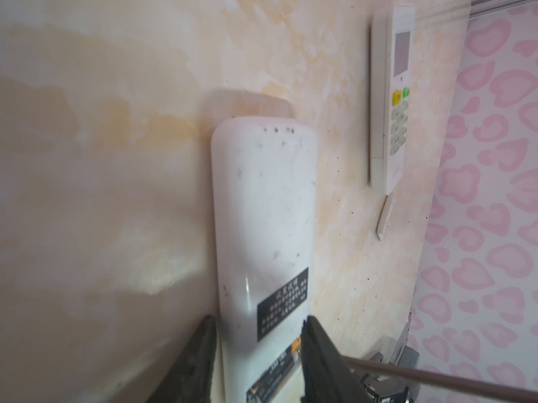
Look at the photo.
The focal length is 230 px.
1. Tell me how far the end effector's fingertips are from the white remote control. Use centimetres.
18.7 cm
